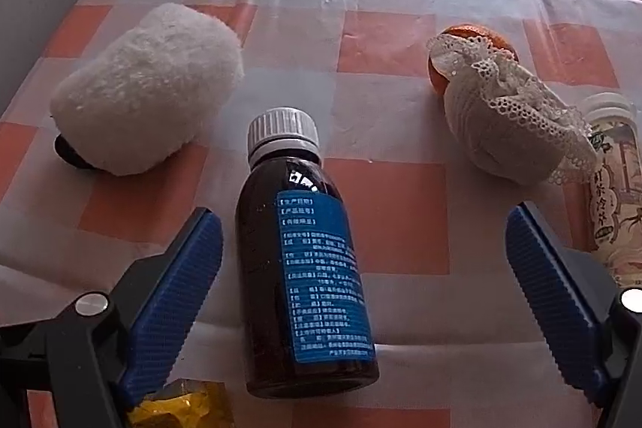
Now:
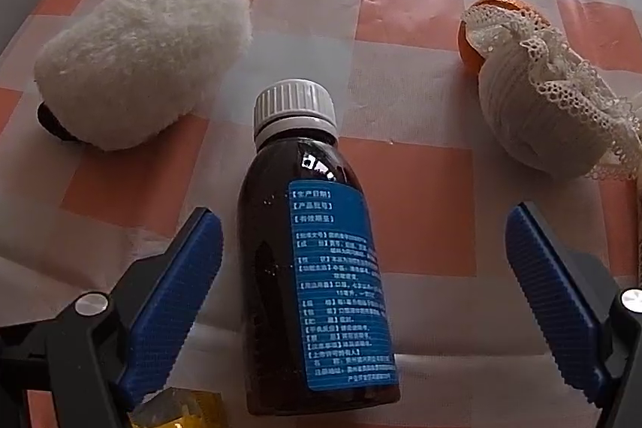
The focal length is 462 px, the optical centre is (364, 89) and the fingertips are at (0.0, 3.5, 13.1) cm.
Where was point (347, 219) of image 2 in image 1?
[327, 222]
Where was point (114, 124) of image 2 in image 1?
[125, 152]
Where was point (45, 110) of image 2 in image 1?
[62, 141]
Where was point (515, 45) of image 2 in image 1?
[469, 67]
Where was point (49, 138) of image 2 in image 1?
[66, 167]
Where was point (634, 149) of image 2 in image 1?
[587, 154]
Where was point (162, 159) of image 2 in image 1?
[168, 182]
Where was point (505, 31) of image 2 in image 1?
[459, 56]
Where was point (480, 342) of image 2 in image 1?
[456, 331]
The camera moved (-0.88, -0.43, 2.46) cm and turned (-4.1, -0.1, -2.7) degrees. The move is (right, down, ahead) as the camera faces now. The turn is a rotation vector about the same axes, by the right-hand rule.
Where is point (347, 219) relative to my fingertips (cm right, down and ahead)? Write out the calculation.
Same point in image 1: (327, 222)
Lens distortion: small
Corrected for the turn = (327, 222) rotated by (4.1, 0.1, 2.7) degrees = (323, 185)
Parallax in y = 185 - 219 = -34 px
Pixels from centre = 185 - 89 = 96 px
Depth = (focal length × move down - pixels from centre × move ahead) / parallax = (462 × (-0.43) - 96 × 2.46) / (-34) = (-198.66 - 236.16) / (-34) = -434.82 / (-34) = 12.8 cm
Right of the camera = (x - centre x) × depth / focal length = (347 - 364) × 12.8 / 462 = -0.5 cm
Down from the camera = (y - centre y) × depth / focal length = (219 - 89) × 12.8 / 462 = 3.6 cm
From the fingertips = (right, down, depth) - fingertips = (-0.5, 3.6, 12.8) - (0.0, 3.5, 13.1) = (-0.5, 0.1, -0.3) cm
Is that point where the fingertips would close? yes
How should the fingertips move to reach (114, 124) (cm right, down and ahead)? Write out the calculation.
Same point in image 1: (125, 152)
Lens distortion: too large to triangulate
Depth ≈ 15.9 cm
Right of the camera ≈ -9.6 cm
Down from the camera ≈ 1.3 cm
From the fingertips = (right, down, depth) - fingertips = (-9.6, 1.3, 15.9) - (0.0, 3.5, 13.1) = (-9.6, -2.2, 2.8) cm
Is that point where the fingertips would close? no
